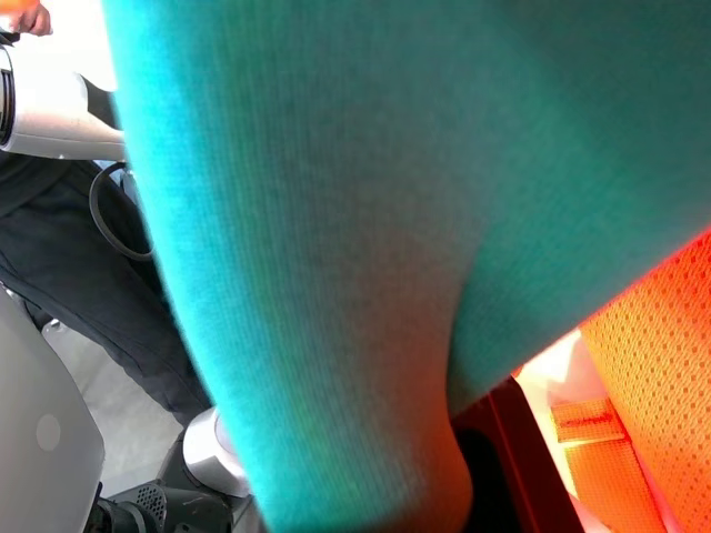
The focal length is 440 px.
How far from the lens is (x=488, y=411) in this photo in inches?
2.47

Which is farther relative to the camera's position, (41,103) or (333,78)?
(41,103)

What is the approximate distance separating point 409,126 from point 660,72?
0.095 ft

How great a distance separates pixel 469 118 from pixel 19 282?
815mm

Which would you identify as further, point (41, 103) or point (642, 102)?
point (41, 103)

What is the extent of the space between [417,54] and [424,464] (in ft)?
0.149

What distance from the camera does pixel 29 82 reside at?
26.8 centimetres

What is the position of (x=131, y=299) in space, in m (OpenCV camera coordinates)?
(-0.393, 0.060, 0.786)

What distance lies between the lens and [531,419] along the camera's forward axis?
6.3 cm

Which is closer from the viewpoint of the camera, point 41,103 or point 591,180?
point 591,180

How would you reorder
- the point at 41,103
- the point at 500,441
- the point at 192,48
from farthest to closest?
the point at 41,103
the point at 500,441
the point at 192,48

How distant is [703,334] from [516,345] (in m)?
0.150

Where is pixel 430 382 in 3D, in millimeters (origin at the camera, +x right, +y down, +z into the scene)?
(10, 14, 53)

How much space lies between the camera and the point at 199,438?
14.62 inches

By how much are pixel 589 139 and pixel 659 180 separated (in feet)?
0.035

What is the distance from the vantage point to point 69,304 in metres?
0.734

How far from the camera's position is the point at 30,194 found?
61.9 cm

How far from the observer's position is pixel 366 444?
49 mm

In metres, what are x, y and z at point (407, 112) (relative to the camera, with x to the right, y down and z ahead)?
(0.006, -0.016, 0.045)

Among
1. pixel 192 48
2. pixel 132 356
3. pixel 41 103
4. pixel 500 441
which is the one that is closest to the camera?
pixel 192 48

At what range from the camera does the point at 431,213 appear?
48 mm

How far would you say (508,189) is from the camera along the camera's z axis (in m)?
0.050
